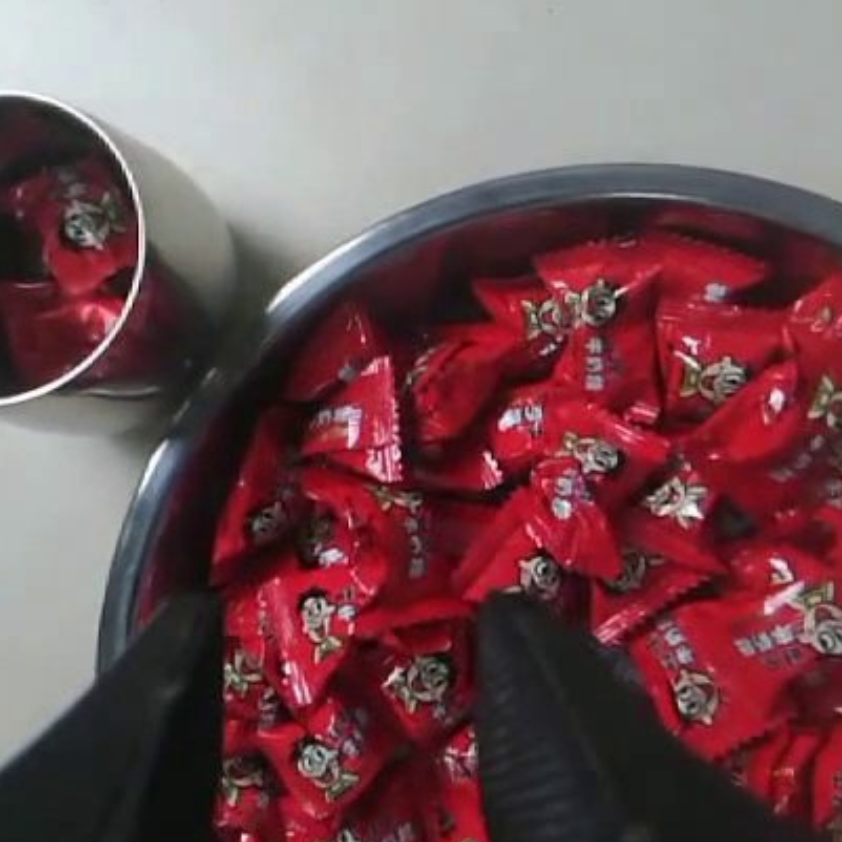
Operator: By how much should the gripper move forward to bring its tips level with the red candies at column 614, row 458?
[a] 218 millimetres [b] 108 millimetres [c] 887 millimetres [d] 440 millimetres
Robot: [b]
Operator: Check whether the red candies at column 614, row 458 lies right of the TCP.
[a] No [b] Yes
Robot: [b]
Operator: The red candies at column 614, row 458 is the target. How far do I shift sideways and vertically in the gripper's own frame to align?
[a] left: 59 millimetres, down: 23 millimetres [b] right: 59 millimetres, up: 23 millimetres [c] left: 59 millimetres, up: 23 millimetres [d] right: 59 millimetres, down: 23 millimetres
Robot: [d]
